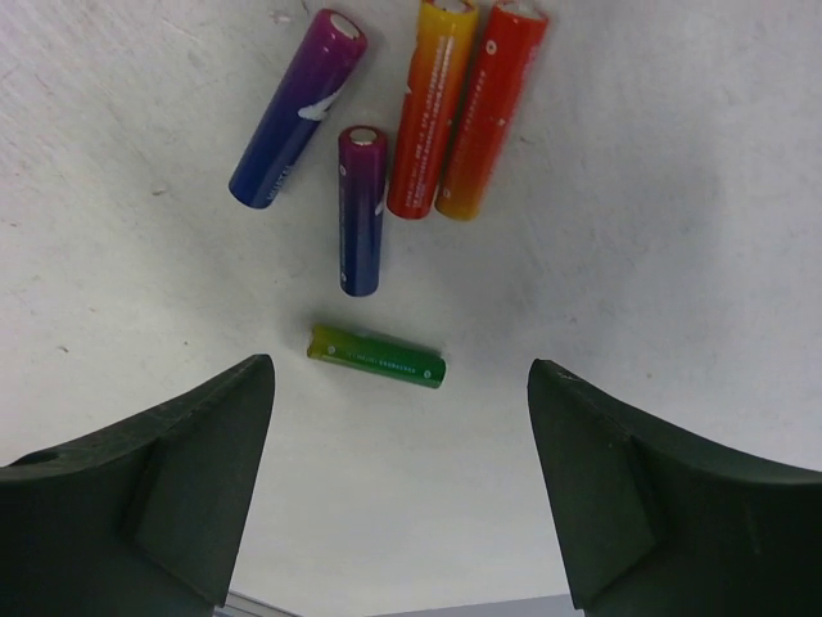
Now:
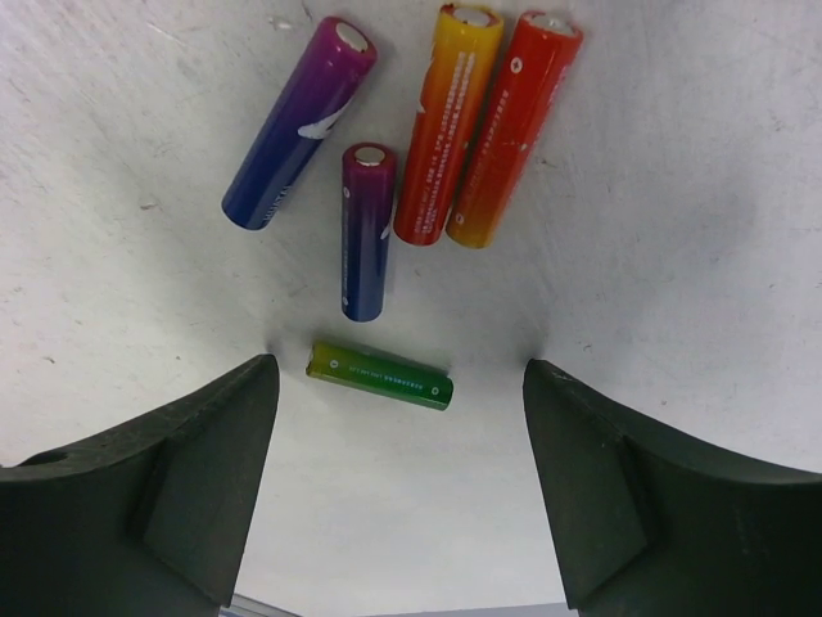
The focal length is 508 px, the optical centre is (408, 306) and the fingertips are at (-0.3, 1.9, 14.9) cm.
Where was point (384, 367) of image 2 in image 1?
[379, 350]
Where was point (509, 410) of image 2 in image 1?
[503, 389]
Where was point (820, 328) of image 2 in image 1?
[788, 295]
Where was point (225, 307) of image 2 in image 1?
[230, 290]
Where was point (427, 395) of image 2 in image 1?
[420, 377]
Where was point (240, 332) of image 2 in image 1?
[245, 315]
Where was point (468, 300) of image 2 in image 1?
[458, 274]
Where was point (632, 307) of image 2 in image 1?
[612, 279]
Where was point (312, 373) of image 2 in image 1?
[313, 354]
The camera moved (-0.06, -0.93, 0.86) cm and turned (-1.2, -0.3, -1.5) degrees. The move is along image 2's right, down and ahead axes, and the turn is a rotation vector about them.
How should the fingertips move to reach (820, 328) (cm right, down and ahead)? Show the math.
Same point in image 1: (788, 295)
Lens distortion: small
Without the rotation = (788, 295) rotated by (1.2, 0.3, 1.5) degrees = (793, 294)
Shift in y = 294 - 328 = -34 px
Pixels from centre = 294 - 306 = -12 px
Depth = (focal length × move down - pixels from centre × move ahead) / shift = (508 × (-0.93) - (-12) × 0.86) / (-34) = (-472.44 - (-10.32)) / (-34) = -462.12 / (-34) = 13.6 cm
Right of the camera ≈ 11.2 cm
Down from the camera ≈ 0.6 cm
Offset = (right, down, depth) - fingertips = (11.2, 0.6, 13.6) - (-0.3, 1.9, 14.9) = (11.5, -1.3, -1.3) cm
Would closing now pinch that exact spot? no
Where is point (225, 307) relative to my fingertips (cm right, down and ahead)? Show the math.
Same point in image 1: (230, 290)
Lens distortion: small
Without the rotation = (230, 290) rotated by (1.2, 0.3, 1.5) degrees = (233, 275)
Shift in y = 275 - 307 = -32 px
Pixels from centre = 275 - 306 = -31 px
Depth = (focal length × move down - pixels from centre × move ahead) / shift = (508 × (-0.93) - (-31) × 0.86) / (-32) = (-472.44 - (-26.66)) / (-32) = -445.78 / (-32) = 13.9 cm
Right of the camera = (x - centre x) × depth / focal length = (225 - 408) × 13.9 / 508 = -5.0 cm
Down from the camera = (y - centre y) × depth / focal length = (307 - 306) × 13.9 / 508 = 0.0 cm
Offset = (right, down, depth) - fingertips = (-5.0, 0.0, 13.9) - (-0.3, 1.9, 14.9) = (-4.7, -1.9, -1.0) cm
Would closing now pinch that exact spot? no
